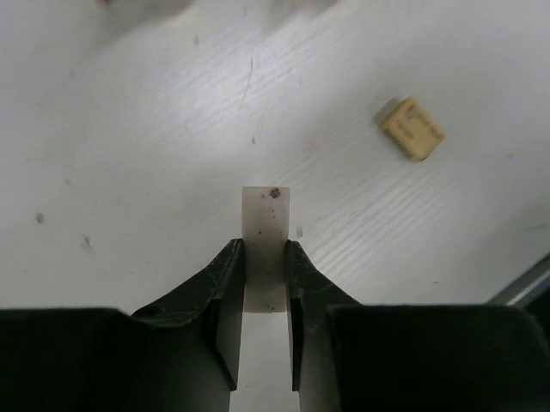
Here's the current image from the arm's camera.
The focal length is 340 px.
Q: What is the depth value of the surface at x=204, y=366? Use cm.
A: 7.4cm
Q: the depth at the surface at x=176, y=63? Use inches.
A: 7.3in
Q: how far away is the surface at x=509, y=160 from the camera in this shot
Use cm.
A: 21.8cm
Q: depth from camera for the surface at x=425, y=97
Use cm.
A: 20.6cm
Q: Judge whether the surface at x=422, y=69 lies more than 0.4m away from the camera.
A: no
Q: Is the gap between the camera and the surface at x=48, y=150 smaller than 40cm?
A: yes
